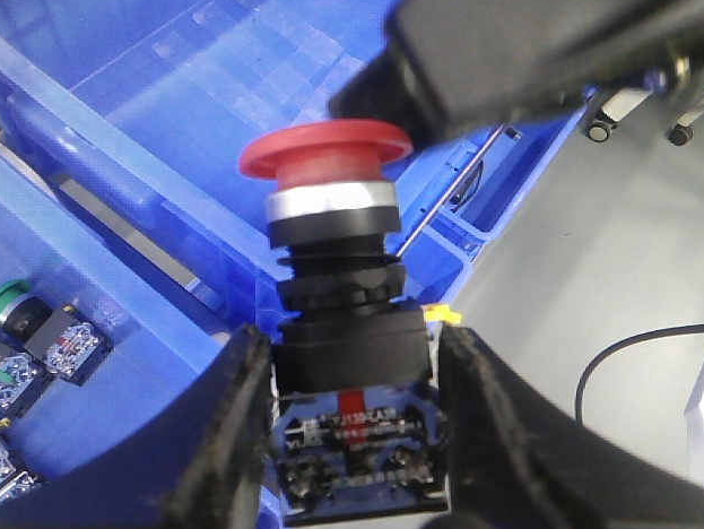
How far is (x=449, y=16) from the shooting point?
110 mm

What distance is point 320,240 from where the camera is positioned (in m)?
0.114

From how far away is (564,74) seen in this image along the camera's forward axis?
10.5 cm

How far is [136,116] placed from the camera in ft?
1.579

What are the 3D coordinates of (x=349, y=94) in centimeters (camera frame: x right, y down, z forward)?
(-0.1, -4.2, 13.5)

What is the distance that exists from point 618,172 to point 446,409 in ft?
5.976

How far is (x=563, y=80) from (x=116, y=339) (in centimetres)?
34.8

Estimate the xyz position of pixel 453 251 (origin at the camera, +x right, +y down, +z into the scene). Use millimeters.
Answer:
(180, -23, 983)

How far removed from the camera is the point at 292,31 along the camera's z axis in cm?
55.4

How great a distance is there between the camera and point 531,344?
1423 millimetres

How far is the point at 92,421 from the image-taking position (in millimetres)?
377

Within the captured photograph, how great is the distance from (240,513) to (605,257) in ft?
5.403

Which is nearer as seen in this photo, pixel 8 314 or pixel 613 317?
pixel 8 314

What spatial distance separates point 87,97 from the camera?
48.6 cm

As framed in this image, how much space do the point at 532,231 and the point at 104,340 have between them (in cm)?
139.6

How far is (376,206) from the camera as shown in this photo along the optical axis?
0.115 meters

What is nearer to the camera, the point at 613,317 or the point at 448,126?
the point at 448,126

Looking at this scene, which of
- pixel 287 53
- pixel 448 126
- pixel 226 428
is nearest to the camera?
pixel 226 428

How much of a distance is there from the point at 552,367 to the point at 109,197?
1.272 metres

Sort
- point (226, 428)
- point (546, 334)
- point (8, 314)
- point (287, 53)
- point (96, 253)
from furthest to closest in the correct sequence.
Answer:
point (546, 334) → point (287, 53) → point (8, 314) → point (96, 253) → point (226, 428)

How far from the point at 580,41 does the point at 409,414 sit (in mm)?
79

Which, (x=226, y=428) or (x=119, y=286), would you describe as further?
(x=119, y=286)

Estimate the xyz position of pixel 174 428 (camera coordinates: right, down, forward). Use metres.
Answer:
(-0.024, 0.022, 0.076)
